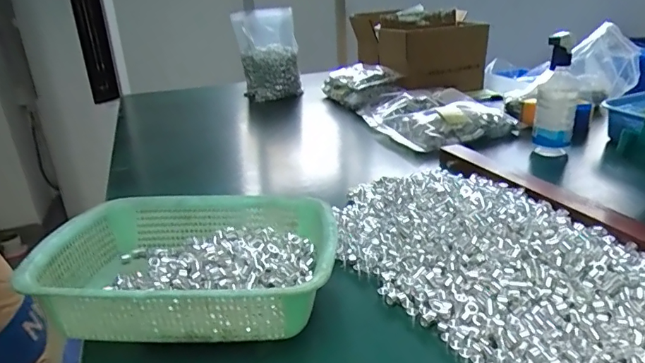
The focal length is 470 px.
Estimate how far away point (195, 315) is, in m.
0.465
